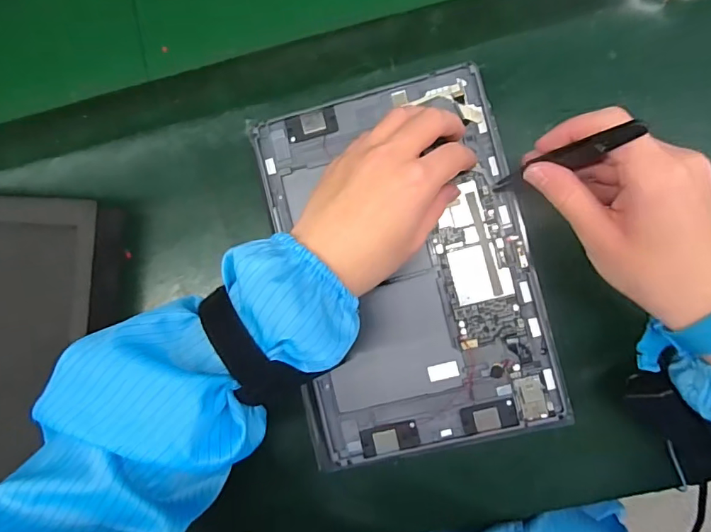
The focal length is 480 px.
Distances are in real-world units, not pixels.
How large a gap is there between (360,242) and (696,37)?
30.2 centimetres

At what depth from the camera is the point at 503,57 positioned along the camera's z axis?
1.205 ft

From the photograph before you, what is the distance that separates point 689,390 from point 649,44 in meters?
0.248

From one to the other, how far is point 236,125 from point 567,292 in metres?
0.287

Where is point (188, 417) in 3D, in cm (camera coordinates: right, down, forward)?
(-8.0, 7.3, 23.3)

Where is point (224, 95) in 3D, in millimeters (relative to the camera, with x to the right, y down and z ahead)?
(-105, -137, 388)

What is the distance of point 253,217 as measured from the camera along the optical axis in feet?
1.257

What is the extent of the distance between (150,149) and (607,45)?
14.21 inches

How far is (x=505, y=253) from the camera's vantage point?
33.7cm

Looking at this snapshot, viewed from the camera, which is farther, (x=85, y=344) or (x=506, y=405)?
(x=506, y=405)

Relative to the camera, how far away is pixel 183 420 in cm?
23.3

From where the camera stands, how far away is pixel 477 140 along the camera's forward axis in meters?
0.340

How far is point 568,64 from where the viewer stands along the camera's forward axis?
1.196 ft

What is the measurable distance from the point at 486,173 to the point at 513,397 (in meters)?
0.156

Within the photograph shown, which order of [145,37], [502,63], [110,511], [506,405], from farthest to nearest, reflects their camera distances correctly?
[145,37]
[502,63]
[506,405]
[110,511]

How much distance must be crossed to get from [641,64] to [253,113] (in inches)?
11.57

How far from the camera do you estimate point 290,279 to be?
0.246 metres

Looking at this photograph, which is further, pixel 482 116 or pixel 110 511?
pixel 482 116

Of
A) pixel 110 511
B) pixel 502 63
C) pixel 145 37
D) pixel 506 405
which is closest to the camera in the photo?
pixel 110 511

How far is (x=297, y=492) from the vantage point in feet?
1.276

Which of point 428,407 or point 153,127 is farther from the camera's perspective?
point 153,127

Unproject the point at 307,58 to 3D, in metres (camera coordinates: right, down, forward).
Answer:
(-0.038, -0.164, 0.383)

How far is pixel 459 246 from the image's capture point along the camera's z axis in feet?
1.115
